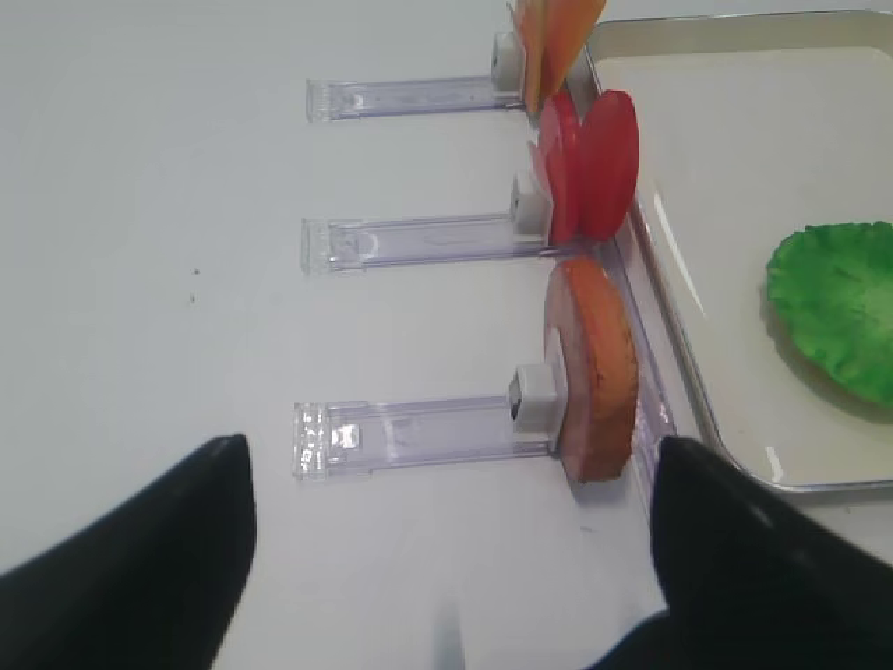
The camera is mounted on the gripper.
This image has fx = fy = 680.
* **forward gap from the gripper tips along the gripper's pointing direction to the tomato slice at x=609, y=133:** 10.3 inches.
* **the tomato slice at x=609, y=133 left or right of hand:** Right.
